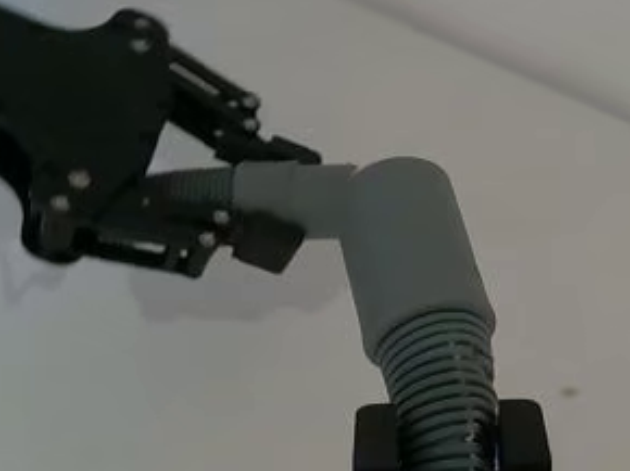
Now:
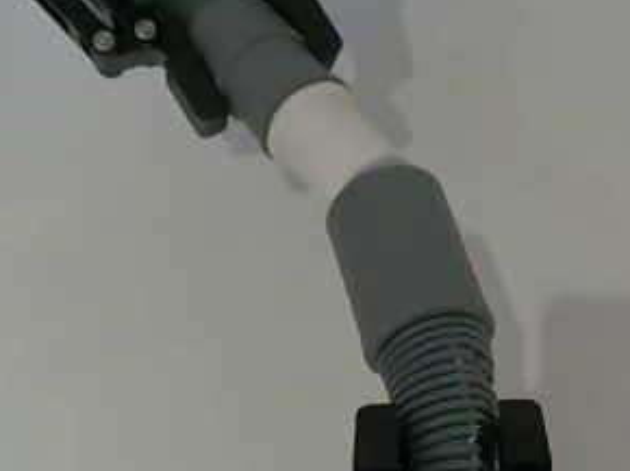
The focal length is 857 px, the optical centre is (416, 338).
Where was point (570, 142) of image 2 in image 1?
[303, 414]
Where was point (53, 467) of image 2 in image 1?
out of view
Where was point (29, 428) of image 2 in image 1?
out of view
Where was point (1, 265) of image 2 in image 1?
out of view
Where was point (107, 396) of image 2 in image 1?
out of view
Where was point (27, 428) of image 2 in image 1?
out of view
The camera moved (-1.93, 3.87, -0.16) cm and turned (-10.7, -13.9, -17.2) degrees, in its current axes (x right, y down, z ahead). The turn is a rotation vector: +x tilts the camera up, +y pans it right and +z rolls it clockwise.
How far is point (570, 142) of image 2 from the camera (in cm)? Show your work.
Match in image 1: (303, 414)
Lens distortion: small
With the camera's turn undone = (303, 414) rotated by (10.7, 13.9, 17.2) degrees = (516, 249)
Shift in y = 249 - 142 = 107 px
Pixels from centre = 249 - 338 = -89 px
Depth = (focal length * move down - pixels from centre * move ahead) / shift = (857 * 3.87 - (-89) * (-0.16)) / 107 = (3316.59 - 14.24) / 107 = 3302.35 / 107 = 30.9 cm
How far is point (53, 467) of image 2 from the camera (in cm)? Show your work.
Match in image 1: out of view, so can't triangulate
Estimated depth ≈ 26.0 cm
